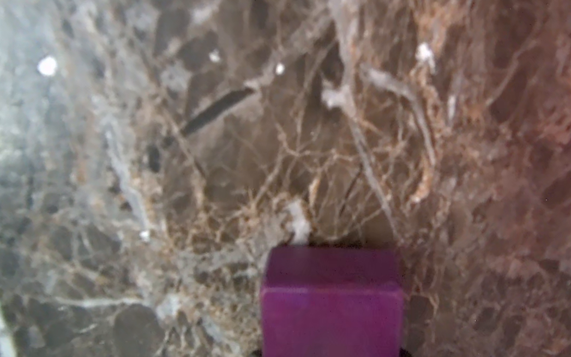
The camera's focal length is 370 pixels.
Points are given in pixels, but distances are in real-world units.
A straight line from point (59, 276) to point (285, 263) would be 5.1 centimeters long.
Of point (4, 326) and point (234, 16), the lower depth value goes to point (234, 16).
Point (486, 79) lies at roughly 7.5 centimeters from the camera.
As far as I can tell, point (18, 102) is 7.3 centimeters from the camera.
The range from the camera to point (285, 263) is 8.1 centimeters.
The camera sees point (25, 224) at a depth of 8.4 centimeters.
